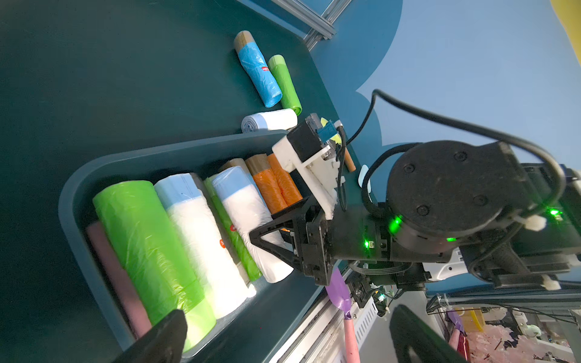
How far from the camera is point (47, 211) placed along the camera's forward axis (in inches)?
7.76

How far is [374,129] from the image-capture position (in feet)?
2.372

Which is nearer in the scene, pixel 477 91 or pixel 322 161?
pixel 322 161

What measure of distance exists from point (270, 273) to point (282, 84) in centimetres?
43.4

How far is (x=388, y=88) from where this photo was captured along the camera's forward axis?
0.655 meters

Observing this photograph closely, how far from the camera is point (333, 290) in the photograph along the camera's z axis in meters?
0.399

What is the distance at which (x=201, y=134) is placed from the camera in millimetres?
336

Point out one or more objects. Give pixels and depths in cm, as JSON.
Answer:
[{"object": "green roll", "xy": [147, 245], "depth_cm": 16.9}]

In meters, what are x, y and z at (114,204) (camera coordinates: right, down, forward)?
(-0.140, 0.007, 0.166)

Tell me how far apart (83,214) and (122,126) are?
0.134 m

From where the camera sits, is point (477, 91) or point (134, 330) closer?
point (134, 330)

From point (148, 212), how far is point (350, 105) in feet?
2.406

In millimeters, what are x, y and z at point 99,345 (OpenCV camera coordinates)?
(-178, 132, 192)

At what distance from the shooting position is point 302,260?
21.2 centimetres

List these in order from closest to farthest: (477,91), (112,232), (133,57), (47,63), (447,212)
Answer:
(447,212)
(112,232)
(47,63)
(133,57)
(477,91)

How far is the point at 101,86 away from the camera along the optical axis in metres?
0.262

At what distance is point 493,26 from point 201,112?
0.708 meters

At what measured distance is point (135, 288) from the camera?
0.170 meters
